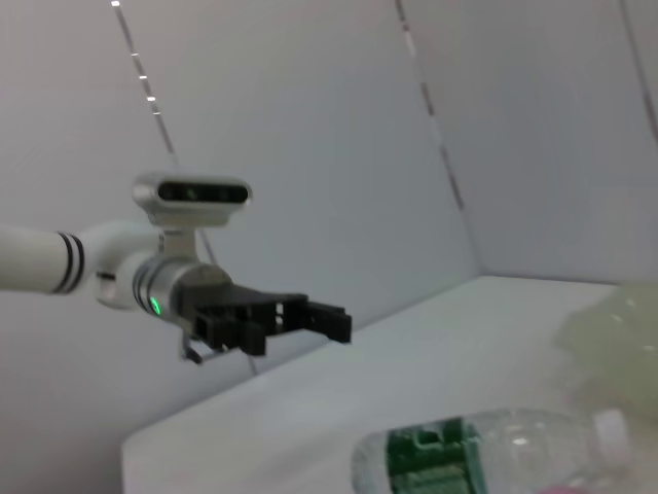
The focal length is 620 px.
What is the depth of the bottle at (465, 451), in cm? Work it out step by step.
True span ≈ 17.3 cm
Endpoints: (355, 451), (629, 451)
Apparent span = 629 - 355 = 274 px
Depth = focal length * true span / apparent span = 620 * 17.3 / 274 = 39.1 cm
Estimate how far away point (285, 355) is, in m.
0.954
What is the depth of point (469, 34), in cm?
84.0
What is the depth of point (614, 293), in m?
0.583
